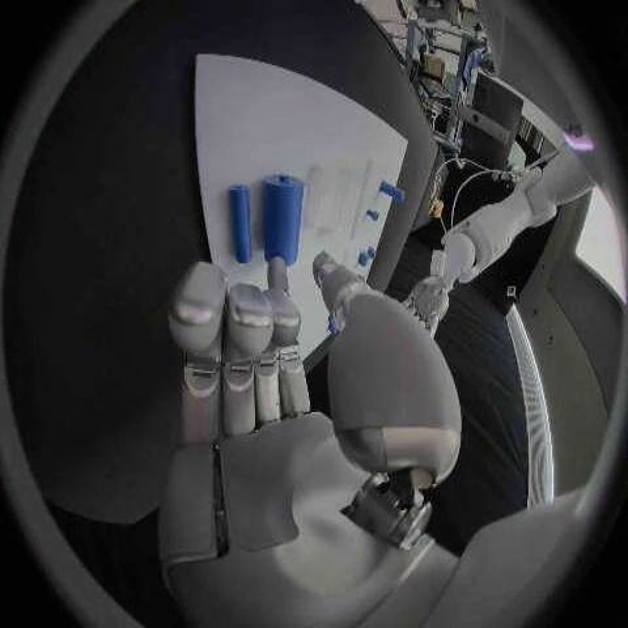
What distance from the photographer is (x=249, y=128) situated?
96mm

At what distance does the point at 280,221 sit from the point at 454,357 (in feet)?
5.27

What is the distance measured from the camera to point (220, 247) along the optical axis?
0.13 m

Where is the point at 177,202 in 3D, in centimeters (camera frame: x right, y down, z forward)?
(-8.9, -5.9, 8.9)

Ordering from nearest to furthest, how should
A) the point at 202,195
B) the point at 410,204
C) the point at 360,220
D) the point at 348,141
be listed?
the point at 202,195
the point at 348,141
the point at 360,220
the point at 410,204

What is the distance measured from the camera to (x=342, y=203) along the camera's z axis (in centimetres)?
22.1

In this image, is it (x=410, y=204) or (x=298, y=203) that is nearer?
(x=298, y=203)

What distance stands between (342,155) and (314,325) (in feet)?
0.81

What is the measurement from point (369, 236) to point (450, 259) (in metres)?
0.22

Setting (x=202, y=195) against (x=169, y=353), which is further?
(x=169, y=353)

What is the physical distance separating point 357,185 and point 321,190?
7.8cm

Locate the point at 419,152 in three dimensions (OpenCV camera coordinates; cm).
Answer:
(29.3, -34.6, 34.7)

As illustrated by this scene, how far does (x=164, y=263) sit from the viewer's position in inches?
3.97

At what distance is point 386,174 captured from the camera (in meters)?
0.27

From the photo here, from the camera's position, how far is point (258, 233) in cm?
15.2

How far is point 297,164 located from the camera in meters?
0.14

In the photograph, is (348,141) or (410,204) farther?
(410,204)

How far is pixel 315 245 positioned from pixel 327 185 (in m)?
0.07

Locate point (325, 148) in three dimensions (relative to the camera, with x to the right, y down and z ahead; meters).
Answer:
(0.015, -0.137, 0.153)

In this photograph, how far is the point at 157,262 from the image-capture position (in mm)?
96

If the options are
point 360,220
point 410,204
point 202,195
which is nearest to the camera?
point 202,195

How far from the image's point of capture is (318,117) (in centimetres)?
12.7

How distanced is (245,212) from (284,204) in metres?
0.03
